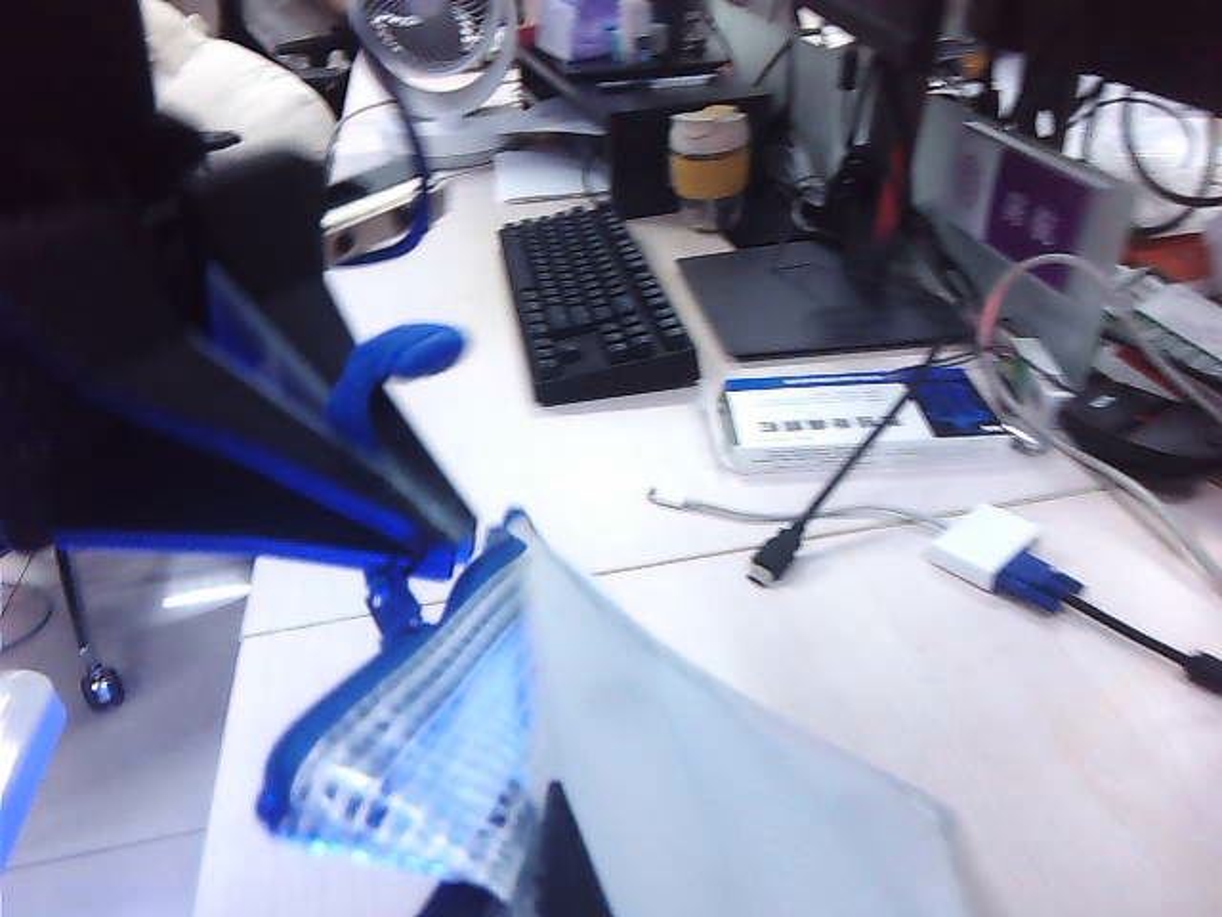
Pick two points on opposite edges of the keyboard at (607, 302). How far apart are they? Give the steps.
Physical size: about 12.6 cm
Opposite edges: (520, 322), (661, 290)
Apparent size = sqrt((661 - 520)^2 + (322 - 290)^2) = 145 px
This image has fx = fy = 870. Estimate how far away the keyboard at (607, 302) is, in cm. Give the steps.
Depth = focal length * physical size / apparent size = 870 * 12.6 / 145 = 75.6 cm
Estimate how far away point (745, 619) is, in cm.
48.7
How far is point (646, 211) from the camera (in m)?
1.036
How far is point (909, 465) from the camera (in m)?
0.594
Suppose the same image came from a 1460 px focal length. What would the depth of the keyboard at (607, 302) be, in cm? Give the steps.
Depth = focal length * physical size / apparent size = 1460 * 12.6 / 145 = 126.9 cm
